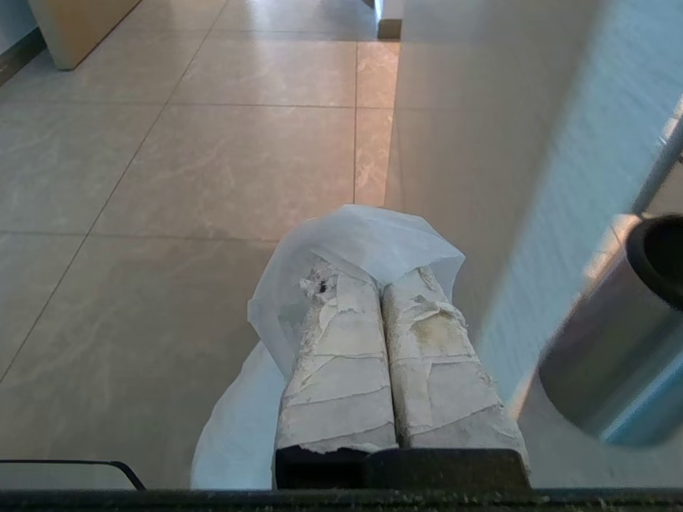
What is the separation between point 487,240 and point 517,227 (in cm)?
4.5

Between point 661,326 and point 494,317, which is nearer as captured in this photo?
point 494,317

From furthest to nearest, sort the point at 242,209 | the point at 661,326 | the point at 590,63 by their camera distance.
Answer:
the point at 242,209
the point at 661,326
the point at 590,63

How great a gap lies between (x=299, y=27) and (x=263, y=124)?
2.679 ft

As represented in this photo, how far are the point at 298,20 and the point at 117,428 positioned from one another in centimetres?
188.1

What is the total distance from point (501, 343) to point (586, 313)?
0.554m

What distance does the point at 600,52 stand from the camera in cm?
14.5

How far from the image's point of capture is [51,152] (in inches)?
51.85

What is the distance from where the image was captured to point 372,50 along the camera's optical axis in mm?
1847

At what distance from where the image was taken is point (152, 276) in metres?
0.999

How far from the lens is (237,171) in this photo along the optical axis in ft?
4.158

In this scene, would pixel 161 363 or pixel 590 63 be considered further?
pixel 161 363

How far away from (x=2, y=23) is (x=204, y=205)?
1197 mm

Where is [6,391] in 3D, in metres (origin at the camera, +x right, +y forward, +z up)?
(-0.600, 0.804, -0.243)

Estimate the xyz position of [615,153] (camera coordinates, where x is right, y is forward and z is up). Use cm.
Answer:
(9.5, 16.1, 3.5)

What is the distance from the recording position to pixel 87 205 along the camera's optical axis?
1158 mm

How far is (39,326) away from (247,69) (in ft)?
3.905

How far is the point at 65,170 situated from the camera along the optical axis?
1.258 m

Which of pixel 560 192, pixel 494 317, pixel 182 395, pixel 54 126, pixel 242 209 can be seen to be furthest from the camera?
pixel 54 126

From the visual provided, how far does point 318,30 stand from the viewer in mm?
1984

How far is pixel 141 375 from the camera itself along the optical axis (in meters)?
0.834

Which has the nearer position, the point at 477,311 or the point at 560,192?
the point at 560,192

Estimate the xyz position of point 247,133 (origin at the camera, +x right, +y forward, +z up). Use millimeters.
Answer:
(-289, 1402, 374)
